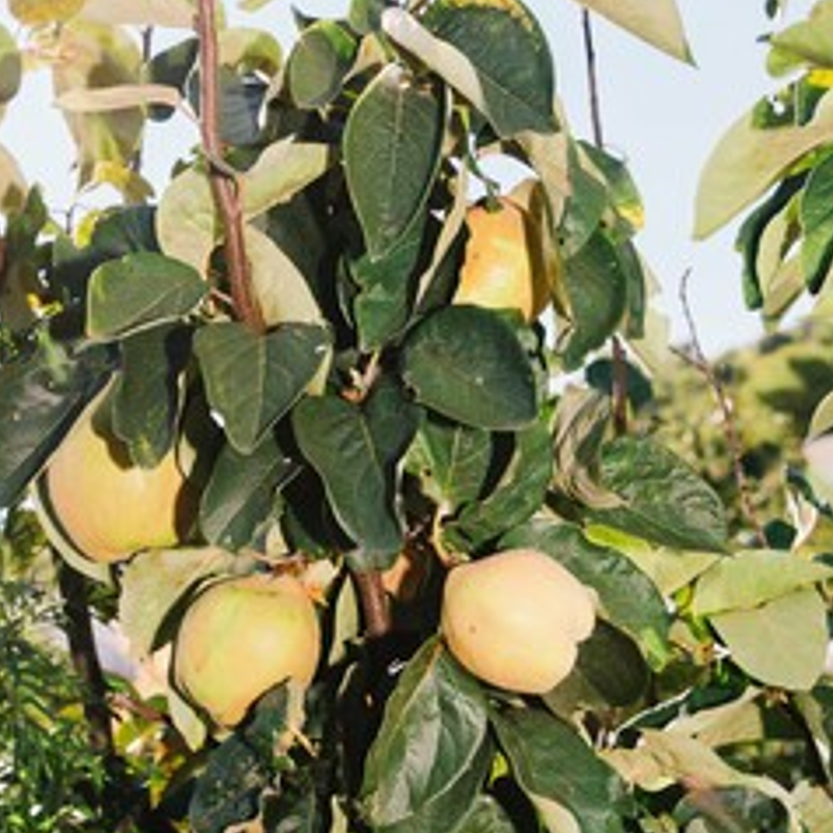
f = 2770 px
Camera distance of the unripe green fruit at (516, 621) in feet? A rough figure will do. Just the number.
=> 4
